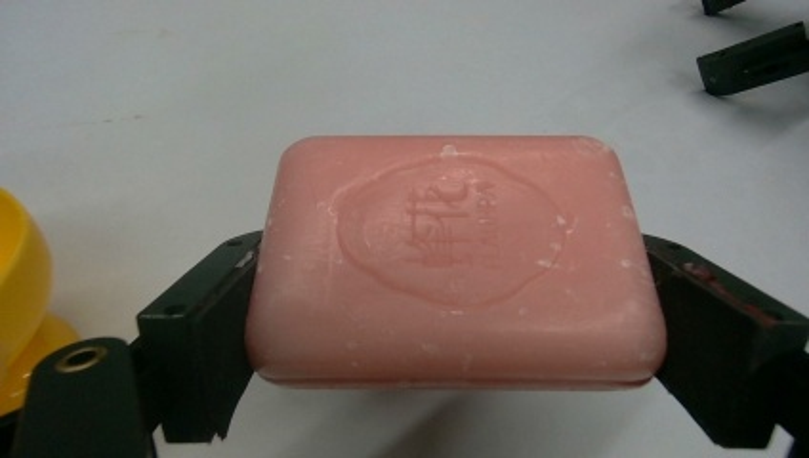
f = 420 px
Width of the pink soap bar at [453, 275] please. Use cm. About 4.9 cm.
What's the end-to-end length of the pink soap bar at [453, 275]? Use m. About 0.072 m.
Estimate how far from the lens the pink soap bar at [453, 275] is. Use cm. About 7.3 cm.
